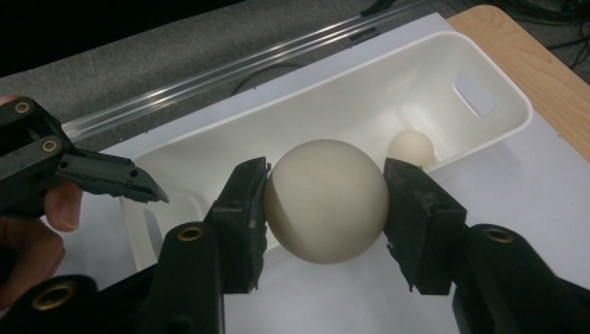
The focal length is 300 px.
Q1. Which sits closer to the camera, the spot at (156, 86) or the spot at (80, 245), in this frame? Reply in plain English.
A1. Between the spot at (156, 86) and the spot at (80, 245), the one closer to the camera is the spot at (80, 245).

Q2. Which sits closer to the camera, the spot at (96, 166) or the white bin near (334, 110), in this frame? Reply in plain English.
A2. Between the spot at (96, 166) and the white bin near (334, 110), the one closer to the camera is the spot at (96, 166).

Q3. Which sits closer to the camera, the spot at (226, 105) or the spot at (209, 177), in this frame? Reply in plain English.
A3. Between the spot at (226, 105) and the spot at (209, 177), the one closer to the camera is the spot at (209, 177).

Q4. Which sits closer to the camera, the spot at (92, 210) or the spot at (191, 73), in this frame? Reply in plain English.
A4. Between the spot at (92, 210) and the spot at (191, 73), the one closer to the camera is the spot at (92, 210).

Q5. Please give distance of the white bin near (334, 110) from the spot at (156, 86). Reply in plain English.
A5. The vector from the white bin near (334, 110) to the spot at (156, 86) has a length of 110cm.

